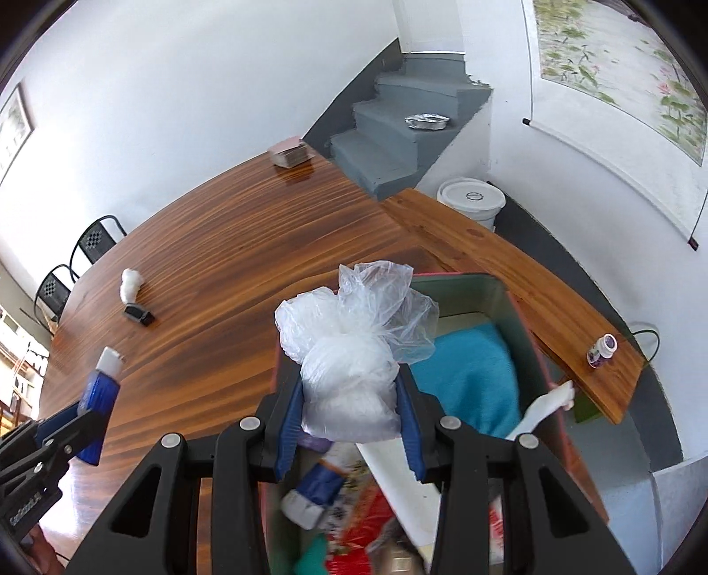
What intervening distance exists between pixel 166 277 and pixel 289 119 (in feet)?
5.361

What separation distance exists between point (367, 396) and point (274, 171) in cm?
59.6

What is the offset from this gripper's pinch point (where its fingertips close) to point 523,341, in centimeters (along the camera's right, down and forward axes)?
(12.0, -1.0, 3.0)

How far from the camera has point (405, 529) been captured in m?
0.098

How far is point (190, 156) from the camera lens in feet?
4.788

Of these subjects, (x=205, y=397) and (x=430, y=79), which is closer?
(x=205, y=397)

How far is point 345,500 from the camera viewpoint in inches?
4.86

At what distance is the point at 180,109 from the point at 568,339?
2219 millimetres

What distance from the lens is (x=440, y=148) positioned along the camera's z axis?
104.0 centimetres

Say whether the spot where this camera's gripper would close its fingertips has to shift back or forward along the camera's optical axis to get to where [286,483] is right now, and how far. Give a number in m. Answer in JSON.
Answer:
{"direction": "forward", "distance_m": 0.022}

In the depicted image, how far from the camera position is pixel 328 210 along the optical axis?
39.2cm

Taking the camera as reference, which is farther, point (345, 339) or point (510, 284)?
point (510, 284)

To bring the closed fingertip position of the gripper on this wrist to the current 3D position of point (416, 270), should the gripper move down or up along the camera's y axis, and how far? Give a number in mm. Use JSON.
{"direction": "up", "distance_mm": 70}

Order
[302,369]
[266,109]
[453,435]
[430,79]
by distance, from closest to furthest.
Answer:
1. [453,435]
2. [302,369]
3. [430,79]
4. [266,109]

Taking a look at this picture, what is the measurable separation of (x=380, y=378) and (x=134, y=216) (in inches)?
92.65

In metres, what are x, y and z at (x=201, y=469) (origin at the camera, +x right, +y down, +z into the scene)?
(-0.045, 0.051, 0.062)

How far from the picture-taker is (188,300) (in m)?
0.343

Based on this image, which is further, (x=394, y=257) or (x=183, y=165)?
(x=183, y=165)

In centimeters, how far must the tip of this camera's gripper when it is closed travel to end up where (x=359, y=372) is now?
3.1

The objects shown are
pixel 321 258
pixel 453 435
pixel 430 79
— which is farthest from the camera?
pixel 430 79

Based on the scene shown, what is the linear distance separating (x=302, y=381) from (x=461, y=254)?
693 millimetres

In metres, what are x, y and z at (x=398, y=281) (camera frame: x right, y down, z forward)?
(0.022, -0.010, 0.120)

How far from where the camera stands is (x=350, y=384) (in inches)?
3.91

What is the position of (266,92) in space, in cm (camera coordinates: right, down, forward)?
(-53.6, -136.6, 131.9)

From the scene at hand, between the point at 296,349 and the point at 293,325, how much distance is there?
0.036ft

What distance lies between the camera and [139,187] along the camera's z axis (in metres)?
1.438

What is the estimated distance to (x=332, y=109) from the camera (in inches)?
60.38
